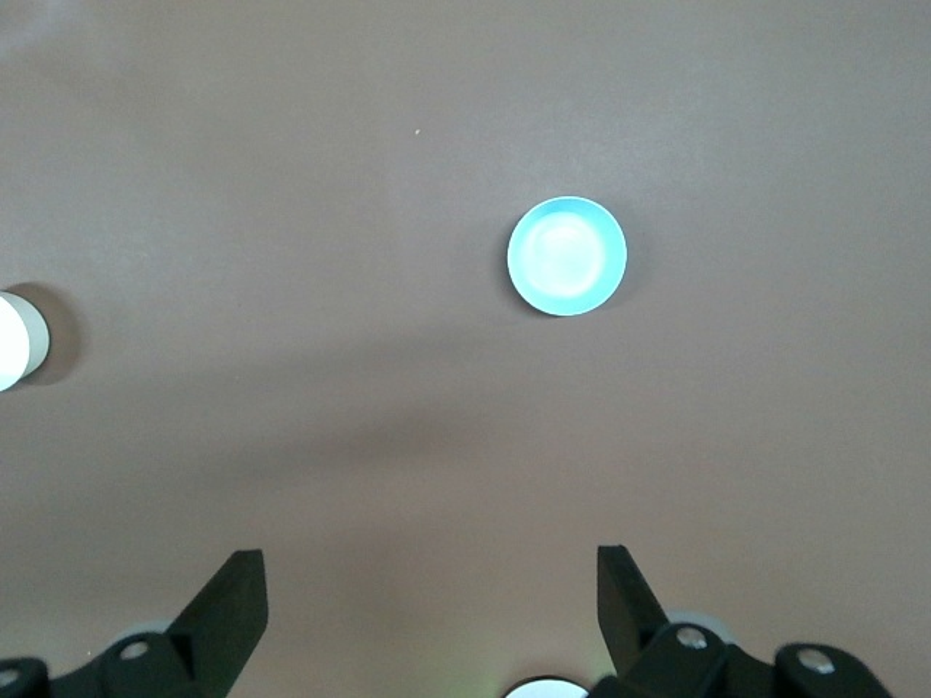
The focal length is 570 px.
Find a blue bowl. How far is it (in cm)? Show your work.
Location: (568, 256)
Edges: (506, 256), (627, 256)
Apparent size = 627 − 506 = 121 px
Real size ≈ 12.5 cm
Depth = focal length × real size ÷ apparent size = 570 × 12.5 ÷ 121 = 58.9 cm
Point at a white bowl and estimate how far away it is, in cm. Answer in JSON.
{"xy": [16, 339], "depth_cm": 60.6}
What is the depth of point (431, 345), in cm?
63.7
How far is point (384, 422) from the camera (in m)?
0.656
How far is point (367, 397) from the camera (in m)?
0.651
